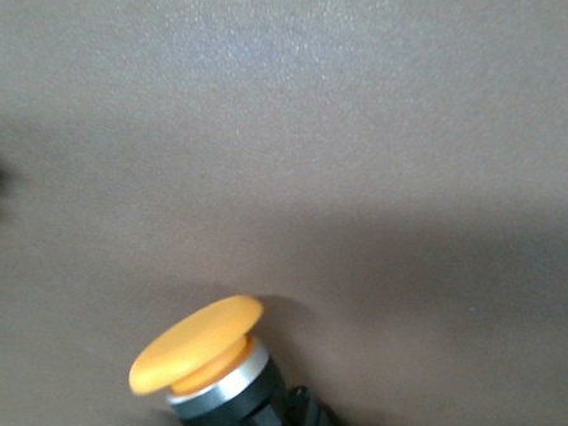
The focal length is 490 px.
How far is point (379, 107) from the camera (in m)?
0.126
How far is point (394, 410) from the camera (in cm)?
14.6
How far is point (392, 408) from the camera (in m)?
0.146
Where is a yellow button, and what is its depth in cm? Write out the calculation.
Position in the image: (206, 345)
Opposite edges: (133, 392), (262, 311)
Span in pixels = √((262 - 133)² + (392 - 311)²) = 152 px
Real span ≈ 3.8 cm
Distance = focal length × real span / span in pixels = 490 × 3.8 / 152 = 12.2 cm
